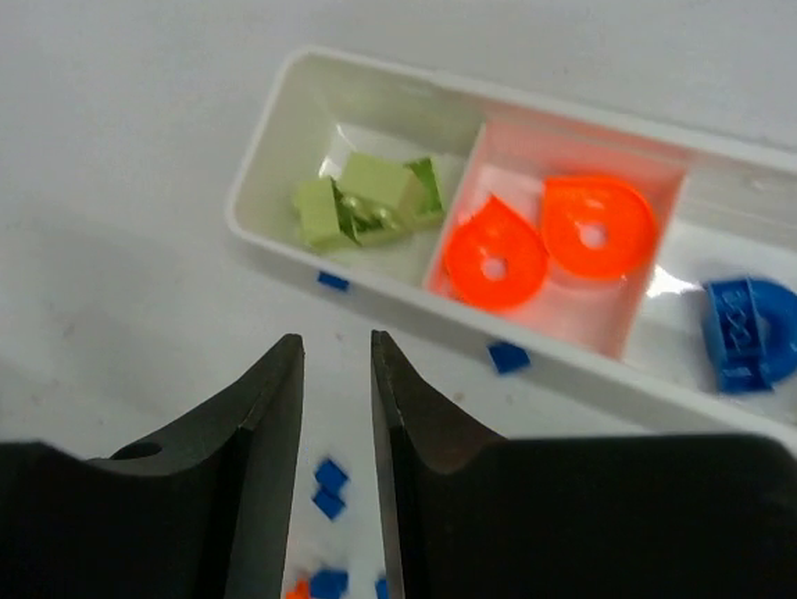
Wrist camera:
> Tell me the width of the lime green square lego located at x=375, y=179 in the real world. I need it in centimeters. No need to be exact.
2 cm
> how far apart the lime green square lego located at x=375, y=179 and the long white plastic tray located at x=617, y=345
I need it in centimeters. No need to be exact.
13 cm
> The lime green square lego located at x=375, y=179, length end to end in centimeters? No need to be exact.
4 cm
